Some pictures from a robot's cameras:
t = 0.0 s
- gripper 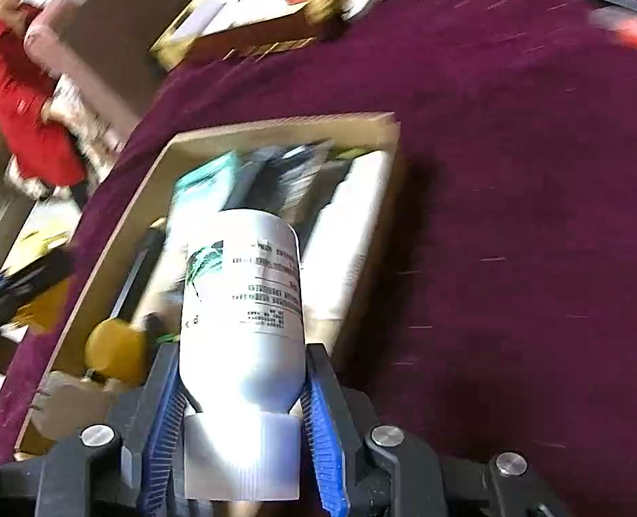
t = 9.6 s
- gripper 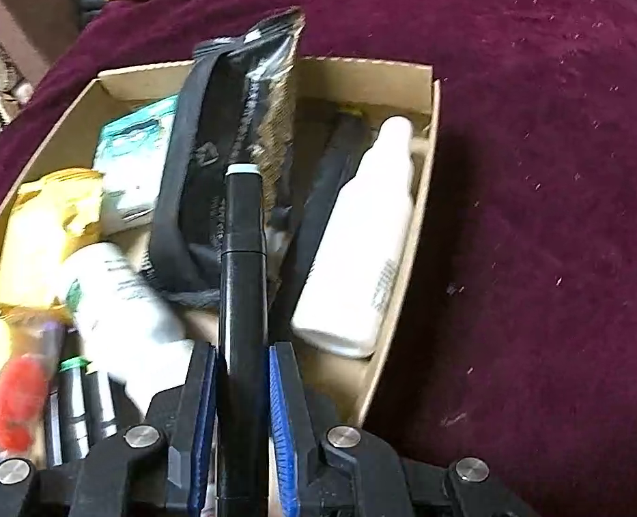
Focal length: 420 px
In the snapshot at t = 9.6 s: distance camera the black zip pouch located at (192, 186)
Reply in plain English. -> I'd say 13.3cm.
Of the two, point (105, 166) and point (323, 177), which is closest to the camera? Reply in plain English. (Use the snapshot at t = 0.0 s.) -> Point (323, 177) is in front.
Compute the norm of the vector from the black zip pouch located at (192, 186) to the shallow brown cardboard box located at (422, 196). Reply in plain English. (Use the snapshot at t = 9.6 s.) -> roughly 7.5cm
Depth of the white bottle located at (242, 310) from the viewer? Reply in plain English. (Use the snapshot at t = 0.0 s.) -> Its depth is about 9.9cm.
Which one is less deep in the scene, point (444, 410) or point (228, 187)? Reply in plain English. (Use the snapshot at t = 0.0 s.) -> Looks like point (444, 410).
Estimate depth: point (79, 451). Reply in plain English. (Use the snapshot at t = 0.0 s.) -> Looks like 6.4cm.
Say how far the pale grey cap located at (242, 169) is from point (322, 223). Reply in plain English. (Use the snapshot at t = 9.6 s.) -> Straight line: 3.5cm.
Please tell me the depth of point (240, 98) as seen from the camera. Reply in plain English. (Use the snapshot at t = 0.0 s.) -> Point (240, 98) sits about 36.9cm away.
